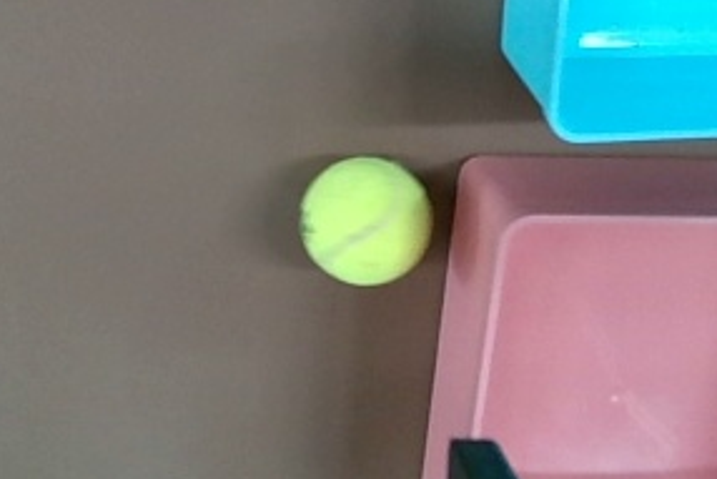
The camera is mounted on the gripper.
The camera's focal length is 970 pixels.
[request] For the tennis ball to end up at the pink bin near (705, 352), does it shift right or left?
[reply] Right.
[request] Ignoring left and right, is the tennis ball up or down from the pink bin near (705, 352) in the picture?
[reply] Up.
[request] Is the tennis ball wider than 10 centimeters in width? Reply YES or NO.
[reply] NO.
